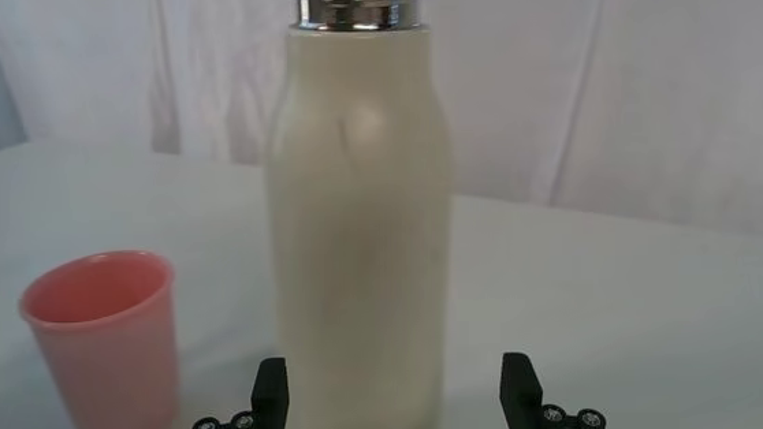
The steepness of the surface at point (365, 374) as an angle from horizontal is 89 degrees.
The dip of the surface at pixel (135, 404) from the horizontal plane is 85 degrees.
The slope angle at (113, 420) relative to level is 84 degrees.
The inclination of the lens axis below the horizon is 24 degrees.
